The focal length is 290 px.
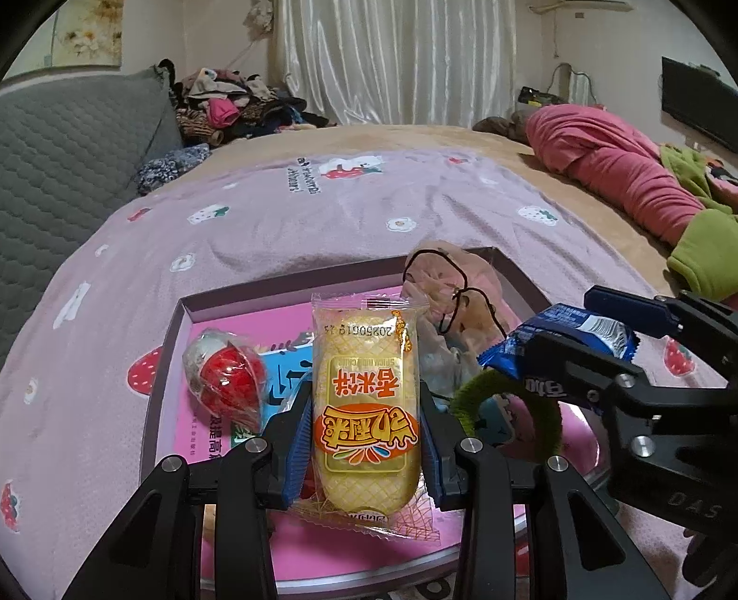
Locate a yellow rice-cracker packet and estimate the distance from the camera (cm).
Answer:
[367, 392], 9.8 cm

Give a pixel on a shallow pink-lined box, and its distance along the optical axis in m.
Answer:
[230, 300], 0.236 m

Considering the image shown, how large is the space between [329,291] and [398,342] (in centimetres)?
15.4

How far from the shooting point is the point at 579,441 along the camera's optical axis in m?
0.14

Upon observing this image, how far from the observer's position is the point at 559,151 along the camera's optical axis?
0.58 meters

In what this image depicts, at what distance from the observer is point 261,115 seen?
1.30 metres

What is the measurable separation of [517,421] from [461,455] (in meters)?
0.12

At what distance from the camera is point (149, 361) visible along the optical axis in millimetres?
201

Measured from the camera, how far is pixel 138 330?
22.6 cm

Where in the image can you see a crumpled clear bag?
(456, 293)

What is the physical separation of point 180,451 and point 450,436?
17.6 cm

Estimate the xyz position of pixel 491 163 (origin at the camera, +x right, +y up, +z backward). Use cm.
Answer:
(29.4, 33.2, -60.6)

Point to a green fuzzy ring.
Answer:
(508, 397)

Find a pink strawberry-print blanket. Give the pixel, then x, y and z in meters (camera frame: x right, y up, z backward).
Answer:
(324, 213), at (-0.059, 0.116, -0.375)

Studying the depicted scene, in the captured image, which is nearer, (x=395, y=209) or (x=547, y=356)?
(x=547, y=356)

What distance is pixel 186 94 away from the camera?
1.10 metres

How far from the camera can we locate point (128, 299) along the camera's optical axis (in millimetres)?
259

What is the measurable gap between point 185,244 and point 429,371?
1.153 ft

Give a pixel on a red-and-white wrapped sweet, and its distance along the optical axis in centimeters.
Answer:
(228, 378), 14.6 centimeters

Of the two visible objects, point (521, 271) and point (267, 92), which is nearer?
point (521, 271)

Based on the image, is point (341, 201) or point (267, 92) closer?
point (341, 201)

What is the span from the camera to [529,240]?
329 mm

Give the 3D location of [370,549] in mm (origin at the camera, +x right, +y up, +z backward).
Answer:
(1, -130, -111)
